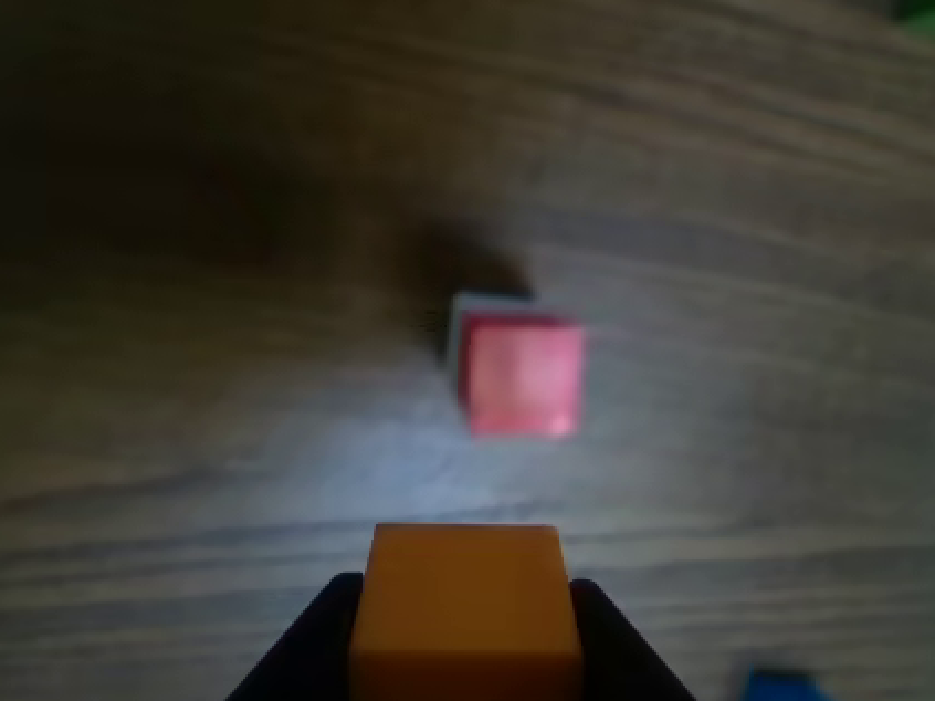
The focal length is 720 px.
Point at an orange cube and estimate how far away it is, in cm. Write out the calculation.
Pixel: (463, 653)
Edge pixels: (352, 637), (578, 637)
Apparent size = 578 − 352 = 226 px
True size ≈ 2.5 cm
Distance = focal length × true size ÷ apparent size = 720 × 2.5 ÷ 226 = 8.0 cm
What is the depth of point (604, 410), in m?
0.224
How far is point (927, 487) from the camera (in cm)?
24.4
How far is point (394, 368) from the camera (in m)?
0.213
